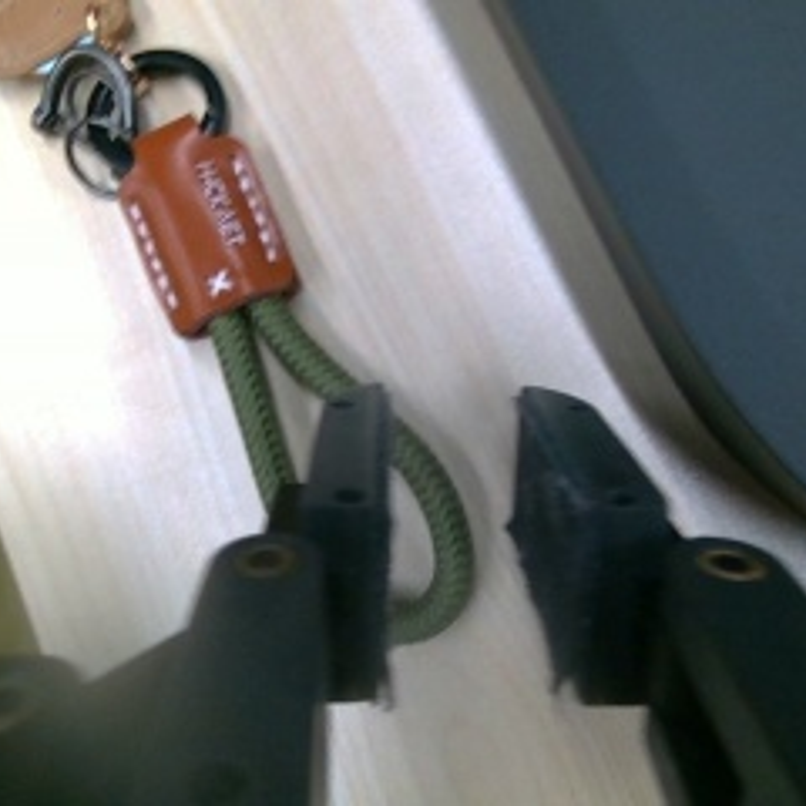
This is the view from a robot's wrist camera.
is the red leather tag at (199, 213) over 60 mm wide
no

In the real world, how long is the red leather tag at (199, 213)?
Around 37 mm, longest side.

